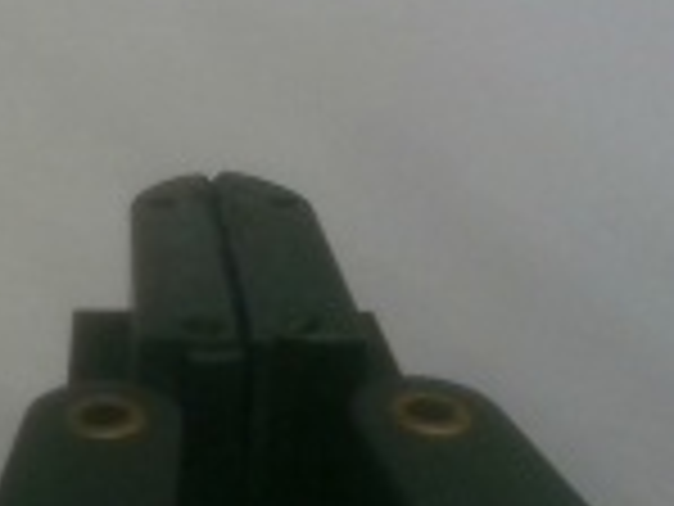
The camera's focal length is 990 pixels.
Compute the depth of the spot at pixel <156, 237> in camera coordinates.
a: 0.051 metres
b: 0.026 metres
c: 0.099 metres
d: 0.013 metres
c
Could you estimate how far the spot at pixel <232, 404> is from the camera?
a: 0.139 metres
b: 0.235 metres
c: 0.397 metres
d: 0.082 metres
d
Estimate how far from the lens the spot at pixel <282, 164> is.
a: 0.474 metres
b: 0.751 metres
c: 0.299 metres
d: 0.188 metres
d
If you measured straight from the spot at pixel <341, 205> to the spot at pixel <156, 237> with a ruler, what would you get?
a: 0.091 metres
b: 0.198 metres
a
